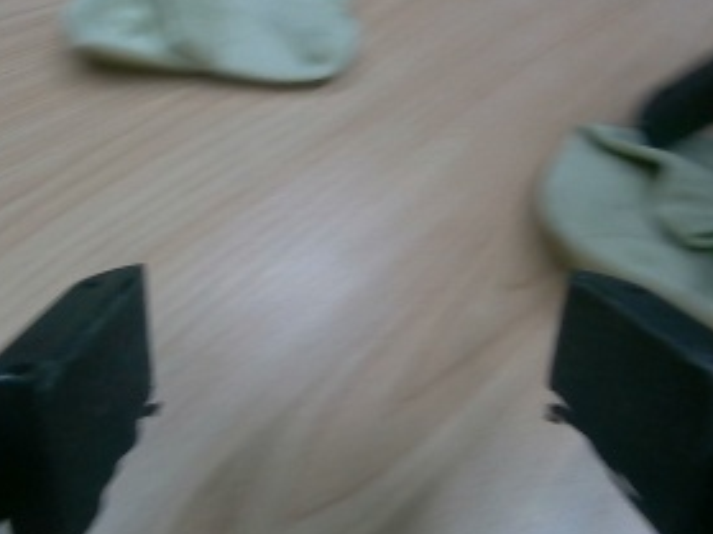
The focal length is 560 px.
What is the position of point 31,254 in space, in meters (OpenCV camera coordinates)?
(-0.091, -0.004, 0.147)

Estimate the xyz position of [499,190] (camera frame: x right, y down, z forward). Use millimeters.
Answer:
(47, -25, 192)

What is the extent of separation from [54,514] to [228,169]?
0.13 meters

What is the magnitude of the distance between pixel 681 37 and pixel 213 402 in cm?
27.5

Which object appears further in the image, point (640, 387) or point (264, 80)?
point (264, 80)

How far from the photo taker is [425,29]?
251mm

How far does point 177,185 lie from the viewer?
0.17 meters

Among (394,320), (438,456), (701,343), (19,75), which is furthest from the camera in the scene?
(19,75)

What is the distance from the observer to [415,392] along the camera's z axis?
140 mm

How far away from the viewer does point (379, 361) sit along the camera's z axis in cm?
14.4

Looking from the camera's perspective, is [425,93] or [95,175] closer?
[95,175]

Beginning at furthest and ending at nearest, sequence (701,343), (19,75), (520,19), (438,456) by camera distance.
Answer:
(520,19), (19,75), (438,456), (701,343)

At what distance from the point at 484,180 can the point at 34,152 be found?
14.9 cm

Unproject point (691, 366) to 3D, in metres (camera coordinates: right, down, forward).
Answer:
(0.040, 0.012, 0.071)

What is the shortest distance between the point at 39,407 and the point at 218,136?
5.64 inches

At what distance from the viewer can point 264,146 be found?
18.8 centimetres

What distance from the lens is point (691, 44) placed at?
0.899 feet

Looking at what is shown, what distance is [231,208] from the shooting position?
169 mm

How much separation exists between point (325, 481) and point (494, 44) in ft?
0.67

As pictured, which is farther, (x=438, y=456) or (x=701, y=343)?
(x=438, y=456)

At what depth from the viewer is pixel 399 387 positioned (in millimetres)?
140

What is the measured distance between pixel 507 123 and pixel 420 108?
1.29 inches

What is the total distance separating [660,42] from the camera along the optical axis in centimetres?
27.1
